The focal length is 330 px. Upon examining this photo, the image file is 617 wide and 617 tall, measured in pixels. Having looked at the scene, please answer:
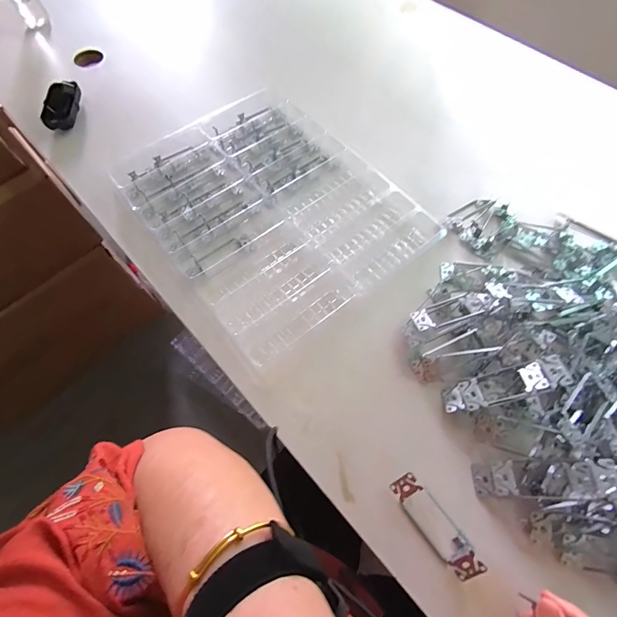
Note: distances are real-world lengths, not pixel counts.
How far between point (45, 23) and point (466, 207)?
3.096ft

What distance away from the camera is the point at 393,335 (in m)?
0.439

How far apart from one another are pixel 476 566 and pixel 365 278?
13.31 inches

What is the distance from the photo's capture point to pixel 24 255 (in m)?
0.786

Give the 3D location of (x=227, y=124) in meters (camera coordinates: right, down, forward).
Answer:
(-0.140, -0.319, 0.578)

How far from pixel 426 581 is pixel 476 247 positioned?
1.378 feet

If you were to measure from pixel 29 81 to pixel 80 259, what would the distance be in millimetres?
377

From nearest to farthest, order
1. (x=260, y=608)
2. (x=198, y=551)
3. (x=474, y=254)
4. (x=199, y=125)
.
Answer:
1. (x=260, y=608)
2. (x=198, y=551)
3. (x=474, y=254)
4. (x=199, y=125)

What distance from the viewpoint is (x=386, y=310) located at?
0.453m

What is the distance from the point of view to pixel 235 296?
17.73 inches

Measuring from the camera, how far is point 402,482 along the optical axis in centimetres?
35.9

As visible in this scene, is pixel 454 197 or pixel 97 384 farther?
pixel 97 384

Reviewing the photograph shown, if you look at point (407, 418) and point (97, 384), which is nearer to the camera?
point (407, 418)

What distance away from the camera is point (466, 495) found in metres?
0.363

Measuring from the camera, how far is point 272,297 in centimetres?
46.5

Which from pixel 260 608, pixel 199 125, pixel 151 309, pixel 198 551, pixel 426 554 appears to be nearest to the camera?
pixel 260 608

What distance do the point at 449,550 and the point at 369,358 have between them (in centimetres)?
21.4

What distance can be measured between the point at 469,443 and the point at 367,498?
0.430ft

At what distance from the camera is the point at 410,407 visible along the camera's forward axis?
16.00 inches

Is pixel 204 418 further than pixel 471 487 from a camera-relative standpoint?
Yes

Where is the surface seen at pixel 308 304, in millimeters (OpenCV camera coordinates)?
(0, -6, 459)

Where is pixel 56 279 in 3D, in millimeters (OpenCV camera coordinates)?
(-637, -74, 844)

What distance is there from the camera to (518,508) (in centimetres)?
35.3
